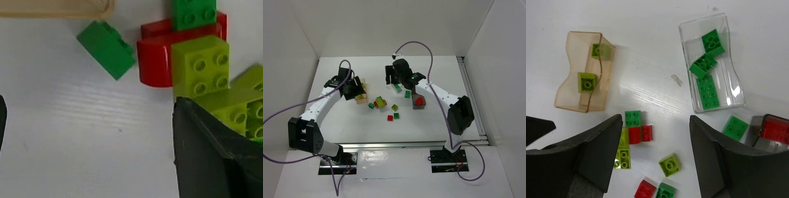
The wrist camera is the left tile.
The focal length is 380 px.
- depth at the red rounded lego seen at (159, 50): 25.4 cm.
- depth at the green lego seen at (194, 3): 26.6 cm.
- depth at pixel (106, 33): 25.0 cm.
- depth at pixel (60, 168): 31.8 cm.
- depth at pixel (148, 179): 36.1 cm.
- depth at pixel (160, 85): 26.7 cm.
